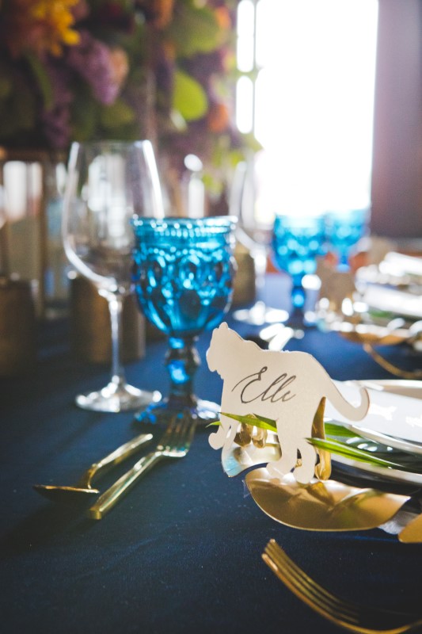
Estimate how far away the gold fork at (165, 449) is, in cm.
58.0
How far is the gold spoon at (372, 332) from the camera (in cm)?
86.5
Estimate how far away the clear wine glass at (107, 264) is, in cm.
77.5
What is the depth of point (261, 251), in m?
1.39
